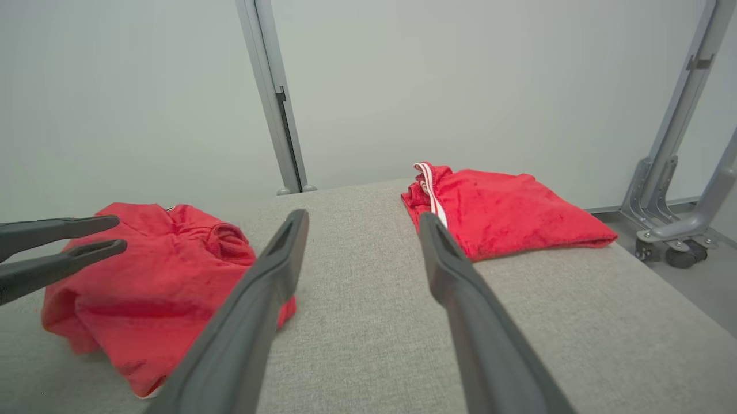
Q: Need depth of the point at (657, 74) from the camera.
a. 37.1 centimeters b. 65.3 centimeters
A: b
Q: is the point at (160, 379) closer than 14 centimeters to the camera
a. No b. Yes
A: a
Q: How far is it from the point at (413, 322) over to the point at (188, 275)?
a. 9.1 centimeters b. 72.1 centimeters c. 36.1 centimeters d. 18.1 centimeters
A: d
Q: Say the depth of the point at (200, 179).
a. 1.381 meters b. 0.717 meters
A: b
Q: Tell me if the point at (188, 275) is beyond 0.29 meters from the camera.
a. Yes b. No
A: b
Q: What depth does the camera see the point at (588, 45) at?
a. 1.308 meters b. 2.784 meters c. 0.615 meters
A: c
